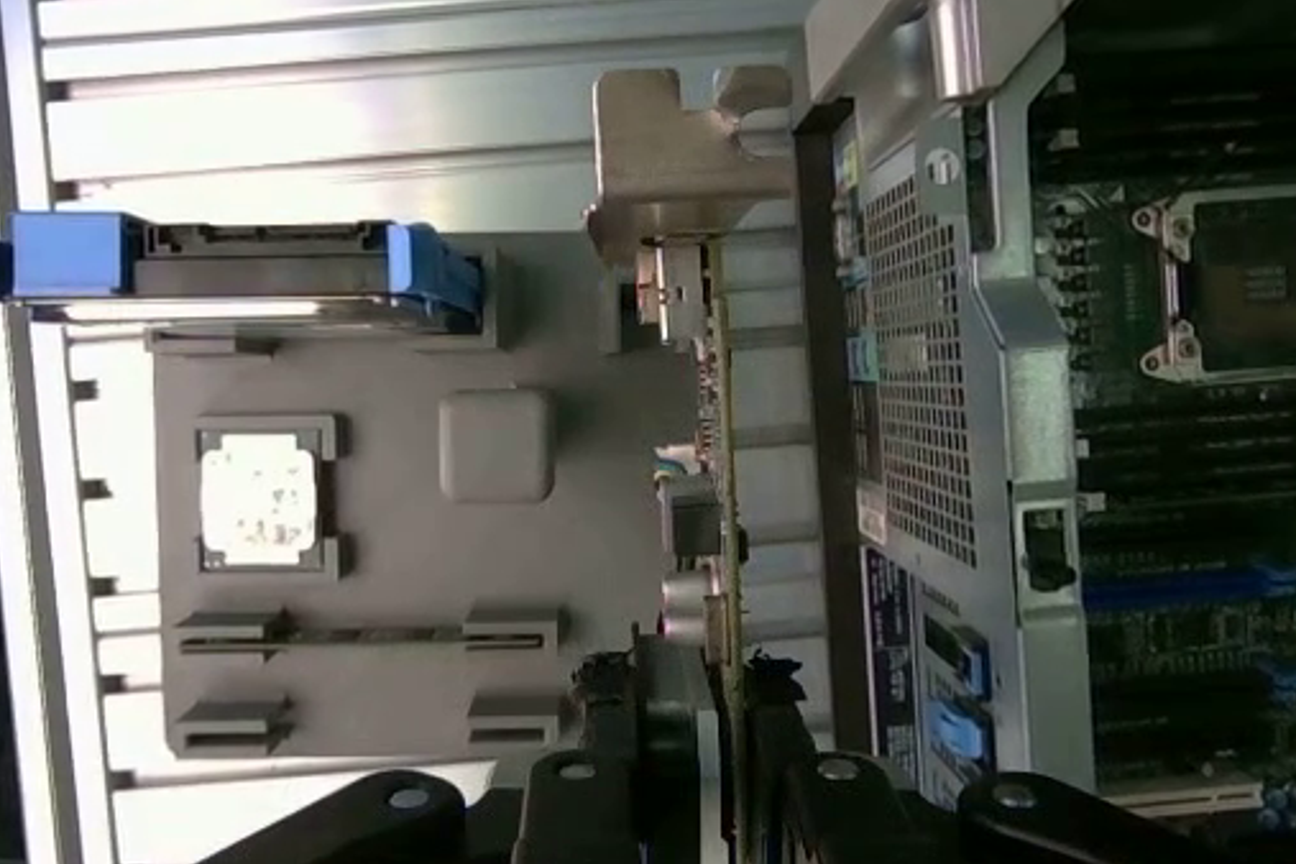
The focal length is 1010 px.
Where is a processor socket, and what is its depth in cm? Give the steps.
Position in the image: (1266, 267)
Opposite edges: (1254, 187), (1264, 378)
Span in the image = sqrt((1264 - 1254)**2 + (378 - 187)**2) = 191 px
Actual span ~ 7.4 cm
Depth = focal length * actual span / span in the image = 1010 * 7.4 / 191 = 39.1 cm
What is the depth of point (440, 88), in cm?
40.1
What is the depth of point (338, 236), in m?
0.249
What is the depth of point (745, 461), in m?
0.408
